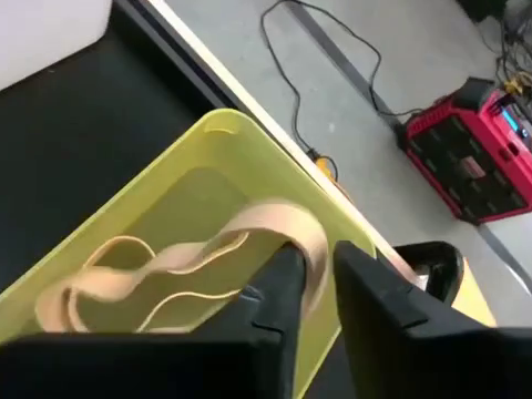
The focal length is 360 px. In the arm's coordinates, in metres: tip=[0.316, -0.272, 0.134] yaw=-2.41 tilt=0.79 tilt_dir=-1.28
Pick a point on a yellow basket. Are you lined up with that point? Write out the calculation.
Yellow basket: pixel (186, 178)
Spot straight below the gripper: (220, 292)
Offset right in the image ≈ -0.029 m
Offset up in the image ≈ 0.069 m
Image right, in the arm's axes = (cos(yaw), sin(yaw)) = (cos(-2.41), sin(-2.41)) = (-0.744, -0.668)
Image up, in the arm's axes = (-sin(yaw), cos(yaw)) = (0.668, -0.744)
Move = offset right × image right + offset up × image up = -0.029 × (-0.744, -0.668) + 0.069 × (0.668, -0.744) = (0.068, -0.032) m
Goal = tip + move = (0.316, -0.272) + (0.068, -0.032) = (0.384, -0.304) m
Distance to move = √(0.068² + (-0.032)²) = 0.075 m
Lined up (within 0.02 m)? 0.075 ≥ 0.02, so no
